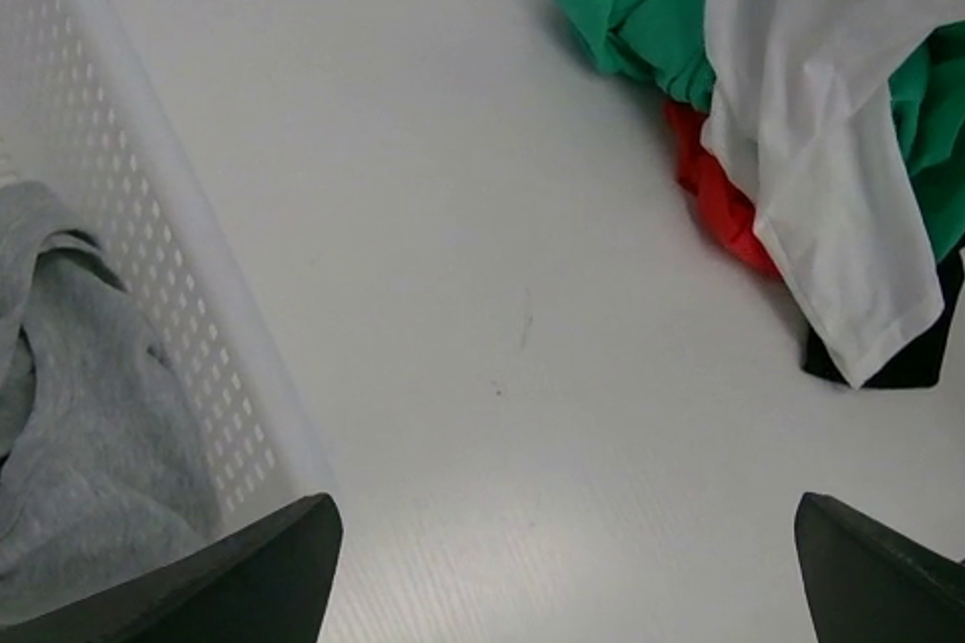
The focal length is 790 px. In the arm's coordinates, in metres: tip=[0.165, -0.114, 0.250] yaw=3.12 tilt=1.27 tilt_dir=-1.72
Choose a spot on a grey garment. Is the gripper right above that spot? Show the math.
Grey garment: pixel (27, 426)
Going straight down, the gripper lands at: (373, 627)
Gap right in the picture ≈ -0.135 m
Gap up in the picture ≈ 0.057 m
Picture right, in the arm's axes = (cos(yaw), sin(yaw)) = (cos(3.12), sin(3.12)) = (-1.000, 0.022)
Picture up, in the arm's axes = (-sin(yaw), cos(yaw)) = (-0.022, -1.000)
Move = gap right * picture right + gap up * picture up = -0.135 * (-1.000, 0.022) + 0.057 * (-0.022, -1.000) = (0.134, -0.060) m
New position = tip + move = (0.165, -0.114) + (0.134, -0.060) = (0.299, -0.174) m
Distance to move = sqrt(0.134^2 + (-0.060)^2) = 0.147 m
Lined up (within 0.02 m)? 0.147 >= 0.02, so no
